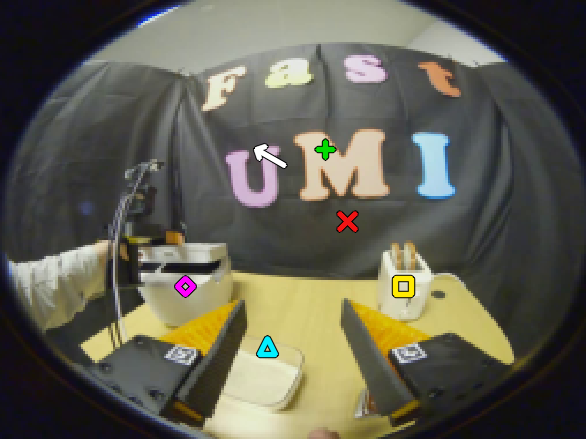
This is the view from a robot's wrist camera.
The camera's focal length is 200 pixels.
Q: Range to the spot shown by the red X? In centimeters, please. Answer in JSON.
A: {"value_cm": 77.3}
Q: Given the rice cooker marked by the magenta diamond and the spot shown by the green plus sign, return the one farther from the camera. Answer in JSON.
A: {"value": "spot shown by the green plus sign"}
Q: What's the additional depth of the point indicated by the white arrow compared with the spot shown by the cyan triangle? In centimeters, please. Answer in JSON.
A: {"value_cm": 44.4}
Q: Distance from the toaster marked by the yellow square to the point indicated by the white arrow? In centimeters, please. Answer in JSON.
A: {"value_cm": 82.1}
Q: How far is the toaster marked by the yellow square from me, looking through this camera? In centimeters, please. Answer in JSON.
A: {"value_cm": 39.9}
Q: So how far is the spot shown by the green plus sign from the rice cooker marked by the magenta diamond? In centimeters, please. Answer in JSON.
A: {"value_cm": 71.2}
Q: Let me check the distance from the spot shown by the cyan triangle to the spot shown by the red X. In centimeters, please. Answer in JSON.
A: {"value_cm": 59.4}
